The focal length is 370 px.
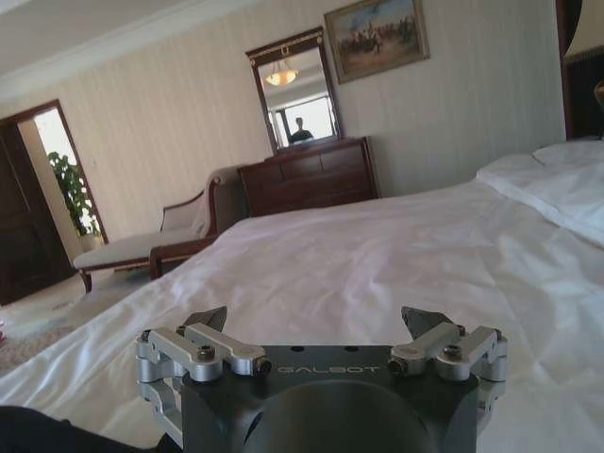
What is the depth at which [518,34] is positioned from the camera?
2.937 metres

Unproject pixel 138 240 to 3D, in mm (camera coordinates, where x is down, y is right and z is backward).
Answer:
(110, -1653, -3831)

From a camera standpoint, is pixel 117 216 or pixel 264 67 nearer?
pixel 264 67

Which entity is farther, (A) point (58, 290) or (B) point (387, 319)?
(A) point (58, 290)

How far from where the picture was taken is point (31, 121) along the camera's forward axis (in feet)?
14.823

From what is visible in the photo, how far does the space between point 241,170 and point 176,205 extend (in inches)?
44.88

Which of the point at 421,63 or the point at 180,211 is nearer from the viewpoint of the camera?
the point at 421,63

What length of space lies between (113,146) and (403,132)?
316.2cm

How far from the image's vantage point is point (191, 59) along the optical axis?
3.692 m

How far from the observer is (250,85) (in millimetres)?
3601

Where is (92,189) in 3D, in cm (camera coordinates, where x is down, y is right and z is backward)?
(-48.6, -246.1, -440.5)

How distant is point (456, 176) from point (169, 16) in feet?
10.428

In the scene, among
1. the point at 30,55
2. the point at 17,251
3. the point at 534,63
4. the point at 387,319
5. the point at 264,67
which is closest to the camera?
the point at 387,319

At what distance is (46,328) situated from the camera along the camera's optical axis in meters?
2.995

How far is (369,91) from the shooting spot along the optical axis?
10.943ft

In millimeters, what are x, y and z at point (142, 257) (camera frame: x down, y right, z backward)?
(266, -1487, -3552)

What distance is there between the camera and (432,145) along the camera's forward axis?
3311 mm

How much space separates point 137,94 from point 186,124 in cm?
64.7

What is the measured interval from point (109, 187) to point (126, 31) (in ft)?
5.603

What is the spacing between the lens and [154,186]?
4167mm

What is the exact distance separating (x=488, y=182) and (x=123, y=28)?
155.58 inches

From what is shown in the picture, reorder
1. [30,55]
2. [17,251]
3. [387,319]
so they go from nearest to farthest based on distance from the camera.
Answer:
[387,319] → [30,55] → [17,251]

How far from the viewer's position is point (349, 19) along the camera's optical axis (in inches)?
126.47
